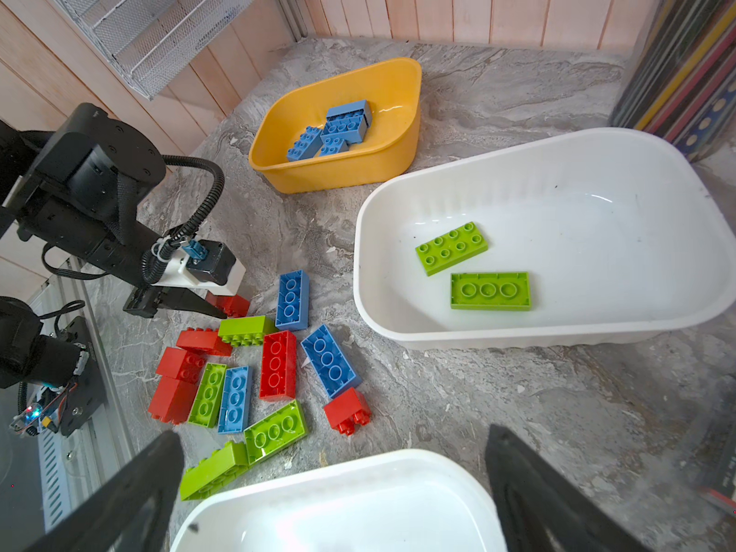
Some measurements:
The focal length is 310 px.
Q1. Point 694,38 — depth?
[A] 800 millimetres [B] 441 millimetres [C] 243 millimetres
A1. C

Q2. How much farther from the camera is point 418,248 than point 155,176?
[A] 97 millimetres [B] 55 millimetres
A2. A

Q3. Give an estimate of the distance between point 155,176 and point 193,194.
[A] 89 millimetres [B] 142 millimetres [C] 228 millimetres [D] 364 millimetres
A3. D

Q4. Kindly provide the distance between point 592,403 and point 694,38.
[A] 249 millimetres [B] 414 millimetres [C] 689 millimetres [D] 150 millimetres
A4. A

Q5. between point 592,403 and point 309,439 which is further from camera
[A] point 309,439 [B] point 592,403
A5. A

Q6. Point 418,248 is how far from point 309,439?
[A] 140 millimetres [B] 210 millimetres
A6. B

Q7. Tell me the distance from the viewpoint to point 193,194.
[A] 558 millimetres [B] 879 millimetres
A7. A

Q8. distance camera point 212,520
[A] 76 millimetres [B] 236 millimetres [C] 134 millimetres [D] 418 millimetres
A8. B

